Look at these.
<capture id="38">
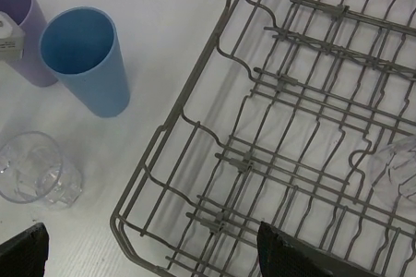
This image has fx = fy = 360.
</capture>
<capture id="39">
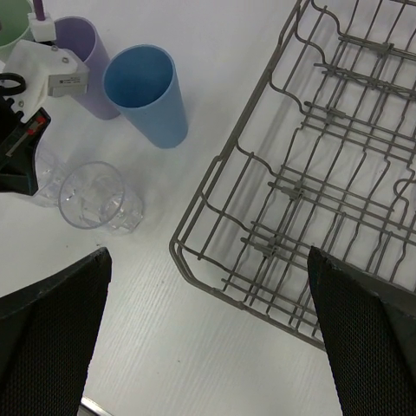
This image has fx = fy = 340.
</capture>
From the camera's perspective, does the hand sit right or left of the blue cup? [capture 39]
right

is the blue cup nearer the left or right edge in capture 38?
left

